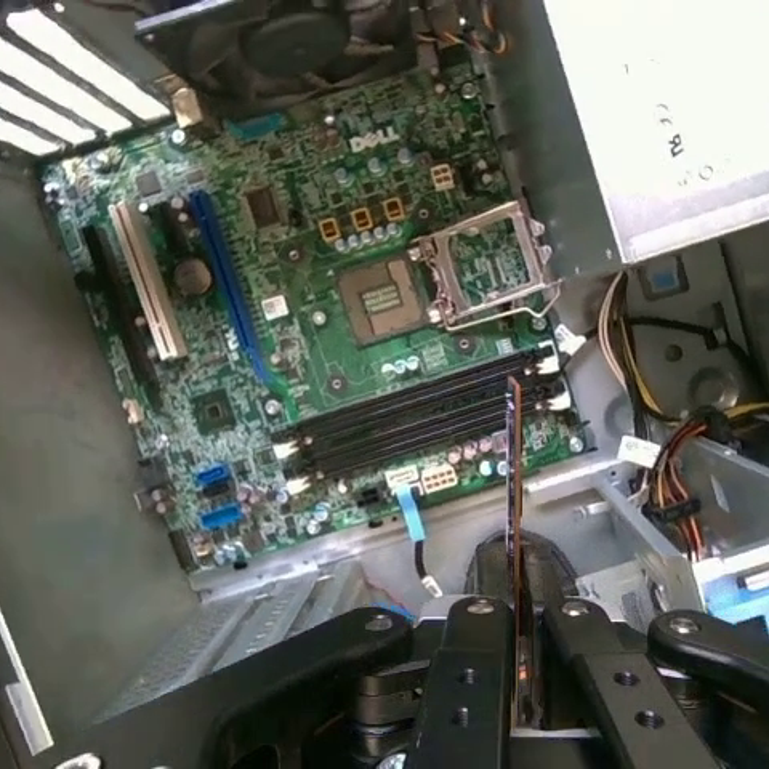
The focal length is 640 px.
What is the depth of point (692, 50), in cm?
20.5
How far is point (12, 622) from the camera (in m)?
0.243
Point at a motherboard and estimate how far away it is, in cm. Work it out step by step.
Location: (316, 287)
Edges: (114, 373), (540, 244)
Span in pixels = sqrt((540 - 114)^2 + (373 - 244)^2) = 445 px
Physical span: about 24.8 cm
Distance = focal length * physical span / span in pixels = 640 * 24.8 / 445 = 35.7 cm
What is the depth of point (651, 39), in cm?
20.5
